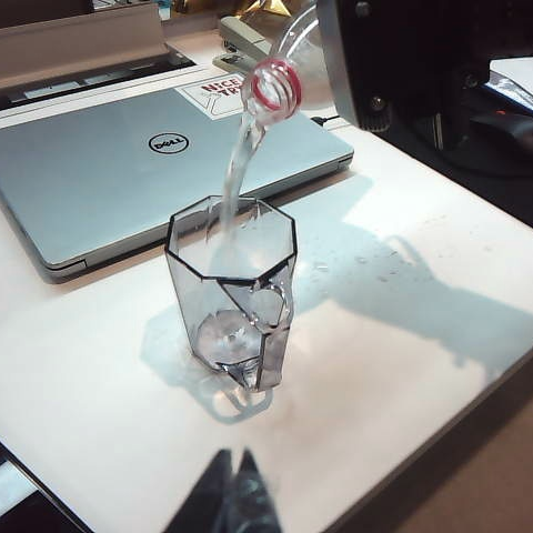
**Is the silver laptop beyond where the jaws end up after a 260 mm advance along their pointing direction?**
Yes

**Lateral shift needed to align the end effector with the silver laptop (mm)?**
168 left

